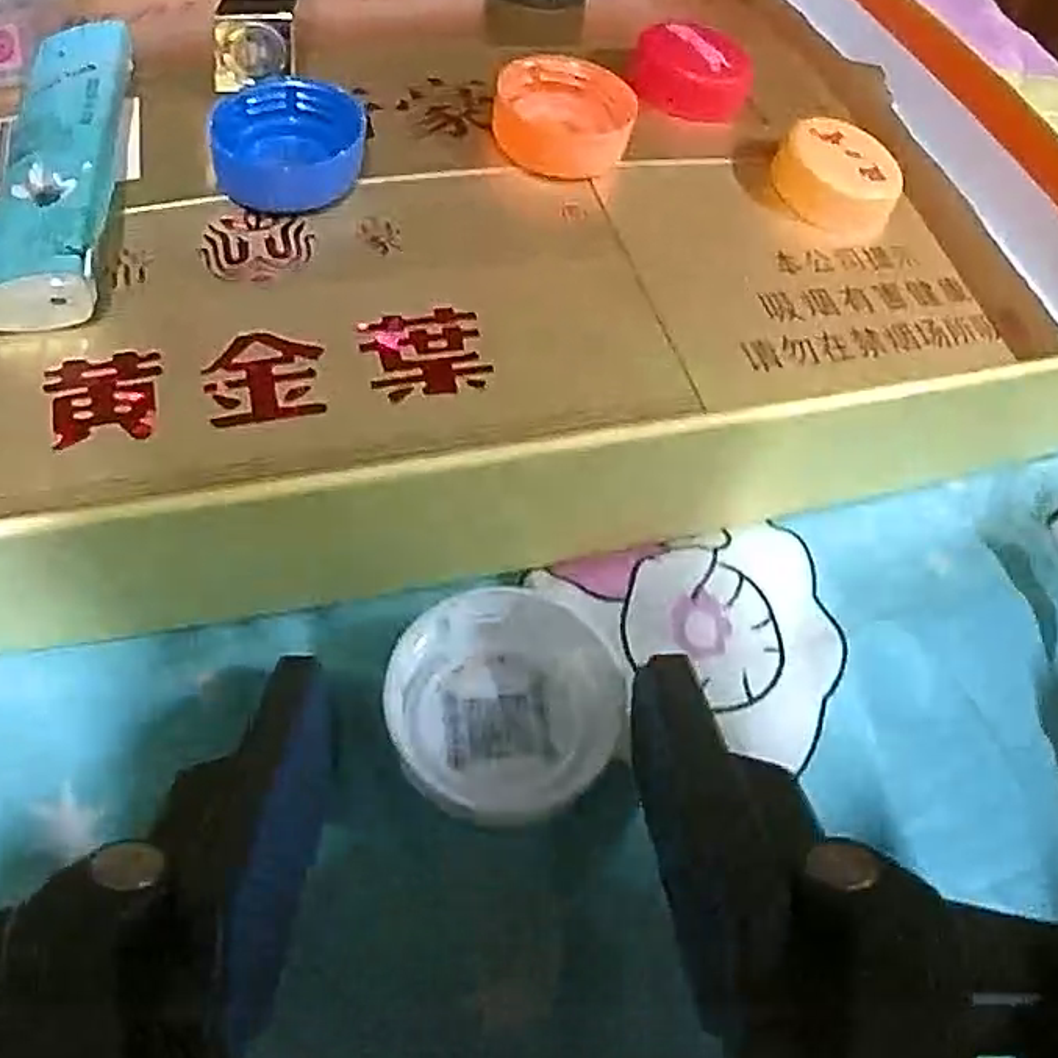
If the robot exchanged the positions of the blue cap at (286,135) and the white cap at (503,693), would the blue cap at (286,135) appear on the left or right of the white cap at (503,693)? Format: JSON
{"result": "right"}
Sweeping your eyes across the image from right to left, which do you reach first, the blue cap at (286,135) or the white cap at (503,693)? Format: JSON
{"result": "the white cap"}
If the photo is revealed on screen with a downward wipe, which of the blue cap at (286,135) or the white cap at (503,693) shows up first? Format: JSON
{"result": "the blue cap"}
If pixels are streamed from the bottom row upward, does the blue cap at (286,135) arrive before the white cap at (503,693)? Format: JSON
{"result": "no"}
